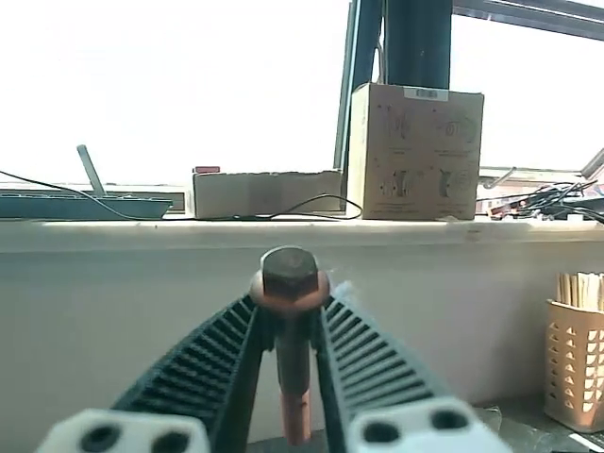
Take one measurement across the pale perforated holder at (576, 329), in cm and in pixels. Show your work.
Physical size ~ 15.8 cm
Opposite edges: (574, 307), (574, 429)
Size in the image = 429 - 307 = 122 px
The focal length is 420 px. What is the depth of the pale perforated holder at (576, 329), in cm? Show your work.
Depth = focal length * physical size / size in the image = 420 * 15.8 / 122 = 54.4 cm
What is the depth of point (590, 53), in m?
1.24
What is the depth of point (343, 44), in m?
0.90
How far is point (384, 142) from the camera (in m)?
0.60
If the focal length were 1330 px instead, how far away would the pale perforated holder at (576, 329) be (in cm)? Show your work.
Depth = focal length * physical size / size in the image = 1330 * 15.8 / 122 = 172.2 cm
